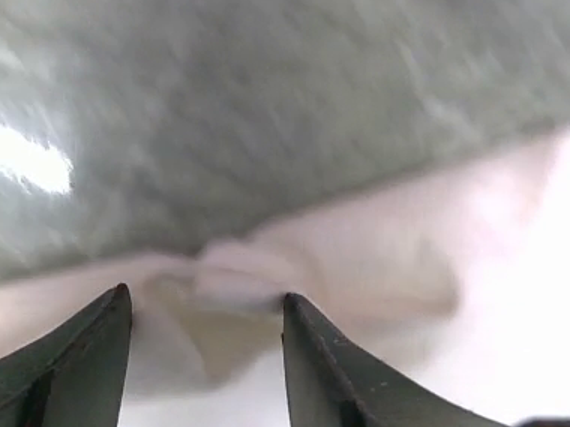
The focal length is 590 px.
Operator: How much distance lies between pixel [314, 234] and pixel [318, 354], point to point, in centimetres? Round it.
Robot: 8
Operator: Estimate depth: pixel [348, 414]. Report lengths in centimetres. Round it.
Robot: 8
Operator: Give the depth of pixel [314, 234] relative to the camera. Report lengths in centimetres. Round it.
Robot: 18
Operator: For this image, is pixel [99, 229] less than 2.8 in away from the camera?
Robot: no
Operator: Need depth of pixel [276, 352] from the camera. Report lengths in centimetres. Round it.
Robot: 16
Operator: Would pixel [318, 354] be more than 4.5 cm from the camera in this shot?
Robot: yes
